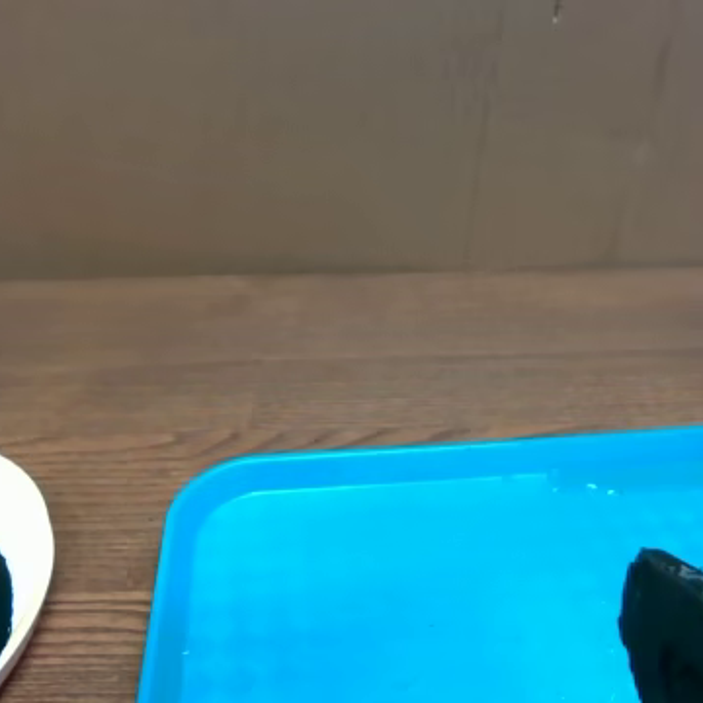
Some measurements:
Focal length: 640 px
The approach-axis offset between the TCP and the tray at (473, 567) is 6.1 inches.
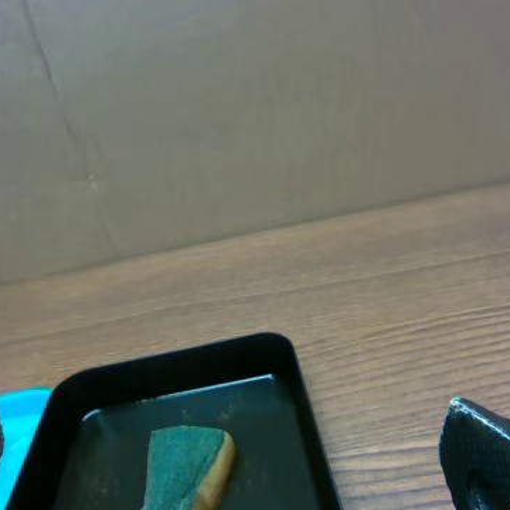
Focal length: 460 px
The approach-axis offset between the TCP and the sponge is 5.0 inches.
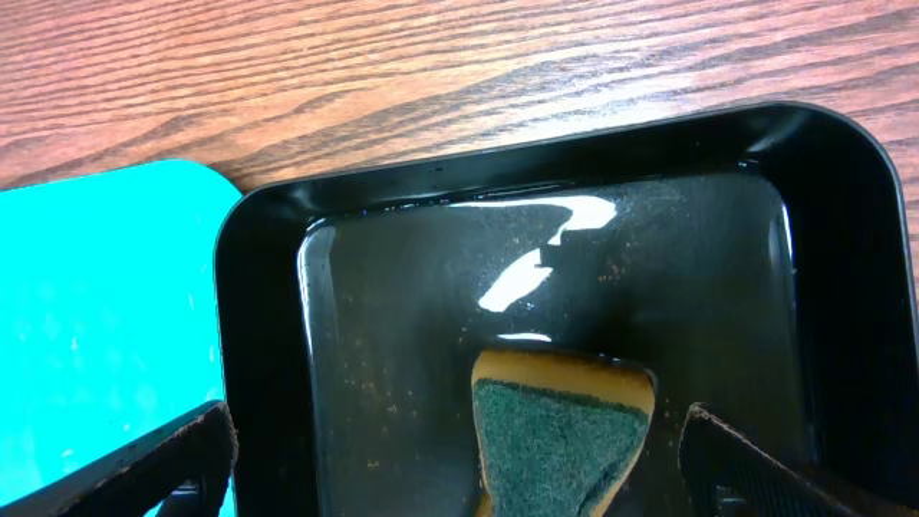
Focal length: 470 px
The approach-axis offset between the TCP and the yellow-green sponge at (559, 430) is 1.2 inches.
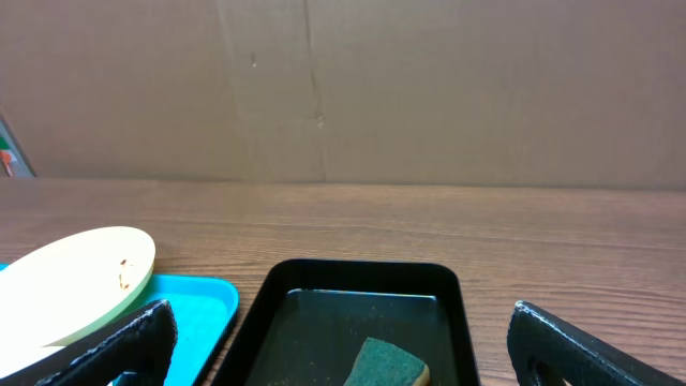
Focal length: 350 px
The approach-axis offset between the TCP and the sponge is 4.2 inches.
